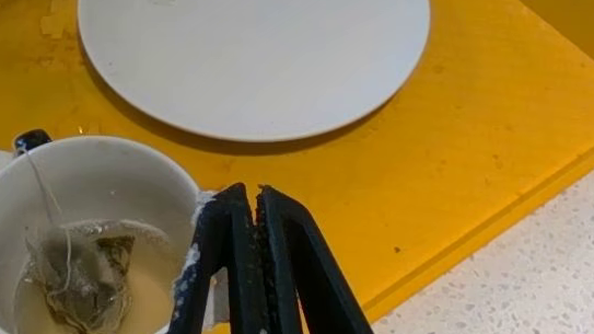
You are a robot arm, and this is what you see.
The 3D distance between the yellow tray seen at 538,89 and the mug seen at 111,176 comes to 27 centimetres.
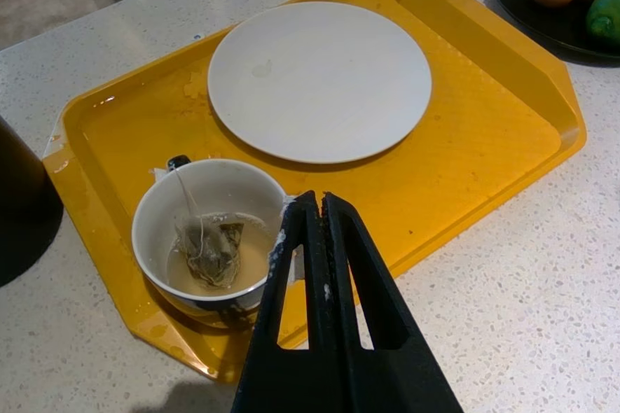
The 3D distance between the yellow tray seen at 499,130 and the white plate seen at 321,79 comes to 17 centimetres.
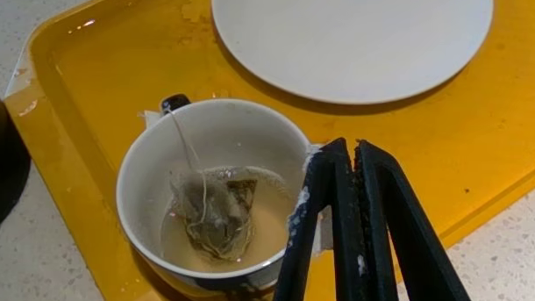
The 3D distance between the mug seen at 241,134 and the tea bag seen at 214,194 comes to 4 centimetres.
